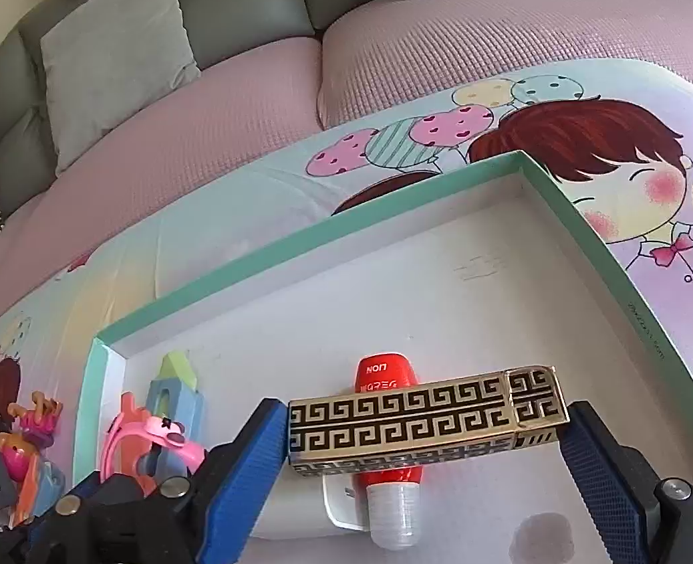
Estimate depth: the long box at (428, 413). Use cm. Return JSON. Answer: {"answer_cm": 10.8}
Please report the distance between the lens and the tray floor at (481, 302). Use cm. Return JSON. Answer: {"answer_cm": 18.2}
Say which is nearer to the lens: the dark stain at (544, 563) or the red bottle at (384, 376). Return JSON. Answer: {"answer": "dark stain"}
The spot at (455, 96) is how far from the camera? Use cm. Return JSON. Answer: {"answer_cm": 31.2}
The spot at (238, 428) or the spot at (260, 492): which one is farther away from the camera? Return JSON. Answer: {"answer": "spot at (238, 428)"}
How far is the red bottle at (384, 376) located from the long box at (428, 413)? Use cm. Return JSON. Answer: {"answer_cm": 5.0}
